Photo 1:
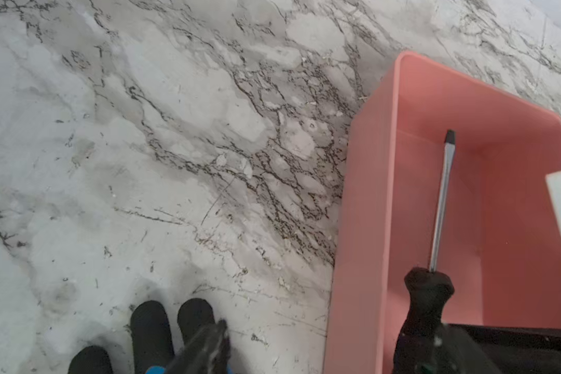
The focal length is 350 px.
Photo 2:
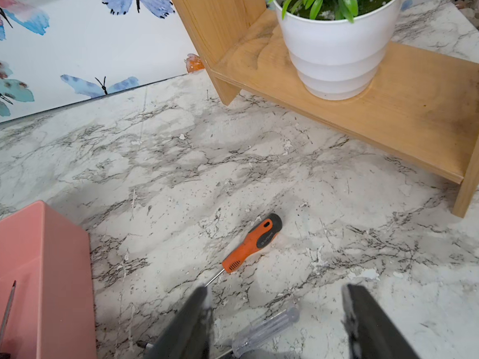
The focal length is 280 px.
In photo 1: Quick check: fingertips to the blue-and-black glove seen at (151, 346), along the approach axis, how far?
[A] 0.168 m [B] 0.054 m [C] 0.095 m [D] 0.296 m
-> [B] 0.054 m
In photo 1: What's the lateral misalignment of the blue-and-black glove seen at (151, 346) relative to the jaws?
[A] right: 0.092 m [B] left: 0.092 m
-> [B] left: 0.092 m
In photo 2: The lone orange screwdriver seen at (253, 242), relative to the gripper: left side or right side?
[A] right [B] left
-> [B] left
